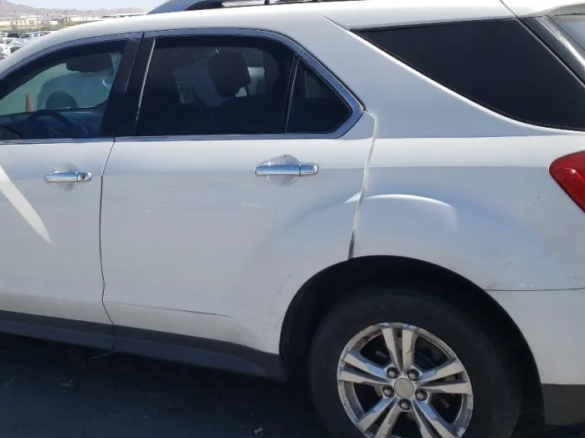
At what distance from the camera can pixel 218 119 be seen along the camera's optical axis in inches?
146

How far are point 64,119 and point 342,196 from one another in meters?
1.65

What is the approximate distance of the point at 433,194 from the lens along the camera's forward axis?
3171 mm

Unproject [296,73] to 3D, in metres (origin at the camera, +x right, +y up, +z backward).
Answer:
(0.02, 0.61, -3.58)

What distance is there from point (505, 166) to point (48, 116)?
7.75ft

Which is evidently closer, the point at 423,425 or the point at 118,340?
the point at 423,425

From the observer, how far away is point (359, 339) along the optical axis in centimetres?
338

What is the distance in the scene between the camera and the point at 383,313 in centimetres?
328

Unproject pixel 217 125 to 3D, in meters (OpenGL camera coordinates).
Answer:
(-0.33, 0.41, -3.71)

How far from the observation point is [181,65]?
388 cm

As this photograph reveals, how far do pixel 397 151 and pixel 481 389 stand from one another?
0.95m

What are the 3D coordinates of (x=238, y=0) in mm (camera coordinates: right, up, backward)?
(-271, 1083, -4213)

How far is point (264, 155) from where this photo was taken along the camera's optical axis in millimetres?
3496

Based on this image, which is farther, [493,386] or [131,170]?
[131,170]

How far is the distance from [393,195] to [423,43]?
2.13 feet

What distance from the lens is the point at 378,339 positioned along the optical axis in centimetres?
342

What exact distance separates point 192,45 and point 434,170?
1.33 m

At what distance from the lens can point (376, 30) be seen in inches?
137

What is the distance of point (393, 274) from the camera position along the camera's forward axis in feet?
11.1

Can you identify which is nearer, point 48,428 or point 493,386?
point 493,386

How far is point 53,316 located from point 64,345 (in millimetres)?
958
